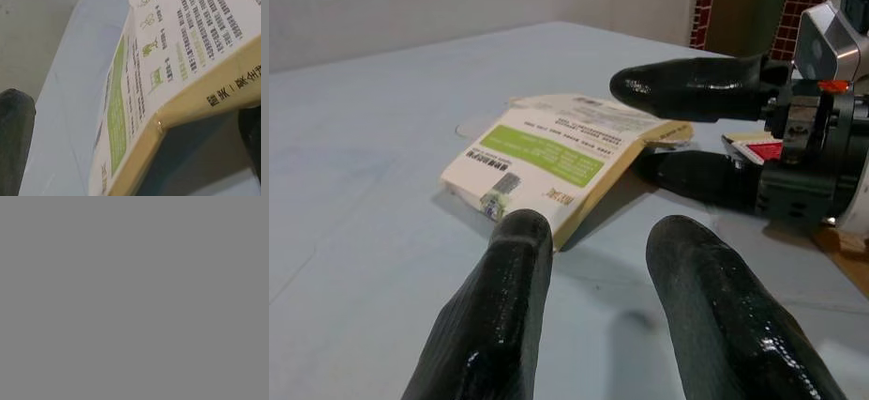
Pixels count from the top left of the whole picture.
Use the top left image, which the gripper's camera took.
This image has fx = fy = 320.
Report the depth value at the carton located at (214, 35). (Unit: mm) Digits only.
97
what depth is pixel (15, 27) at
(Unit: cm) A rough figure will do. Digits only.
85
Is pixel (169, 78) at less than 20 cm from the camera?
yes
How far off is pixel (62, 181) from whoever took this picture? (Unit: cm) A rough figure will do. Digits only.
25
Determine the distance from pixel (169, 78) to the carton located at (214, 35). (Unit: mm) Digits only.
19
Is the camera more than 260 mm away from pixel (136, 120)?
no
